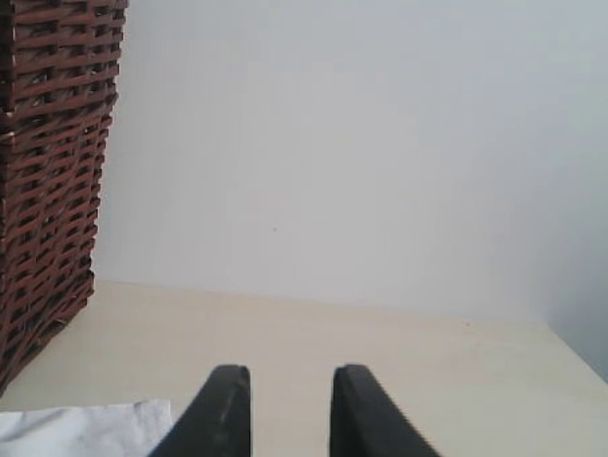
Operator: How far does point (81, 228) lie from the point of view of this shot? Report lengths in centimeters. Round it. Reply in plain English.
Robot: Measured from the camera, point (81, 228) is 55 cm away.
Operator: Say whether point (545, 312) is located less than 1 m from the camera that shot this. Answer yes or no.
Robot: yes
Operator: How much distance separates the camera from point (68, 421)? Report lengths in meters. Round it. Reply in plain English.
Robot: In this image, the depth of point (68, 421) is roughly 0.46 m.
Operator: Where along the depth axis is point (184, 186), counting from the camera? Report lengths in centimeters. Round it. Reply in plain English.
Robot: Measured from the camera, point (184, 186) is 65 cm away.
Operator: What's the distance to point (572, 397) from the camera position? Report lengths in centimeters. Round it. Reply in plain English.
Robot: Measured from the camera, point (572, 397) is 60 cm away.
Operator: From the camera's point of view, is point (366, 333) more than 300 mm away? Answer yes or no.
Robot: yes
